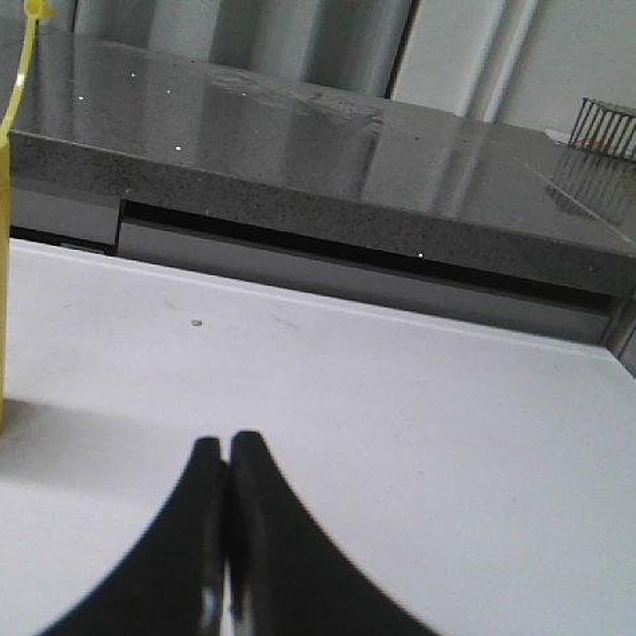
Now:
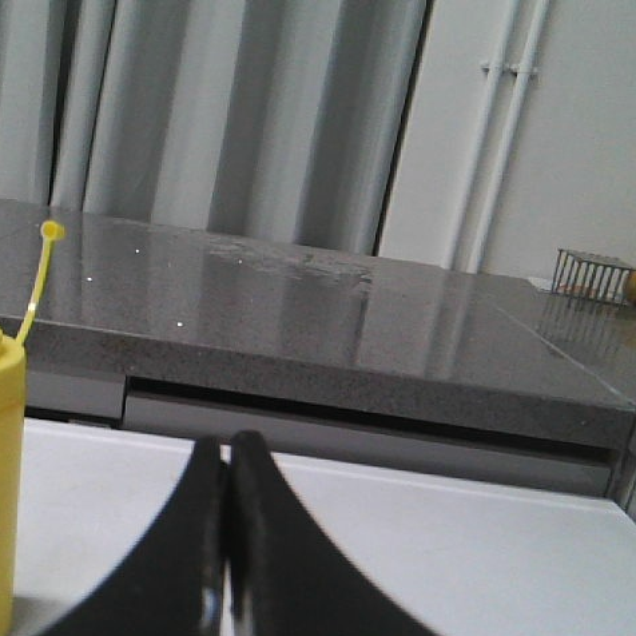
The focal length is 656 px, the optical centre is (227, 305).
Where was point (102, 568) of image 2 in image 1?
[94, 380]
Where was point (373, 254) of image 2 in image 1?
[385, 97]
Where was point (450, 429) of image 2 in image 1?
[453, 271]
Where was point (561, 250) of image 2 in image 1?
[586, 99]
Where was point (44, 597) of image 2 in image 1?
[36, 402]
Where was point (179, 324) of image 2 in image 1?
[178, 148]
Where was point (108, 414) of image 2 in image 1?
[102, 240]
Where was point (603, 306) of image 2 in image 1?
[620, 162]
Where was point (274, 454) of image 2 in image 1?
[271, 289]
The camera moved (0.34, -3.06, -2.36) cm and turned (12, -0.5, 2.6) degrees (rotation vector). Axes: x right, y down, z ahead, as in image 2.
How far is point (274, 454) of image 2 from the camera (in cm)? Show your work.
In image 1: (271, 289)
Lens distortion: small
Without the rotation = (271, 289) rotated by (-12, 0.5, -2.6) degrees = (280, 426)
Shift in y = 426 - 454 = -28 px
Pixels from centre = 426 - 305 = 121 px
Depth = (focal length × move down - pixels from centre × move ahead) / shift = (656 × (-3.06) - 121 × (-2.36)) / (-28) = (-2007.36 - (-285.56)) / (-28) = -1721.8 / (-28) = 61.5 cm
